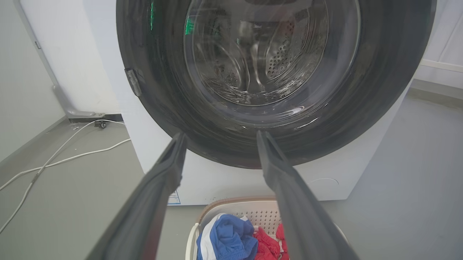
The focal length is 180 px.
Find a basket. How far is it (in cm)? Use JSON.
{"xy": [253, 207], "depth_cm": 45.2}
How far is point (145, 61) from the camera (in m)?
0.288
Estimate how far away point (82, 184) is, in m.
0.678
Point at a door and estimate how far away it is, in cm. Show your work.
Location: (159, 97)
Edges: (130, 84), (407, 84)
Apparent size = 407 − 130 = 277 px
Actual size ≈ 48.1 cm
Distance from the camera = focal length × actual size / apparent size = 180 × 48.1 / 277 = 31.3 cm
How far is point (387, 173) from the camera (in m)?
0.677
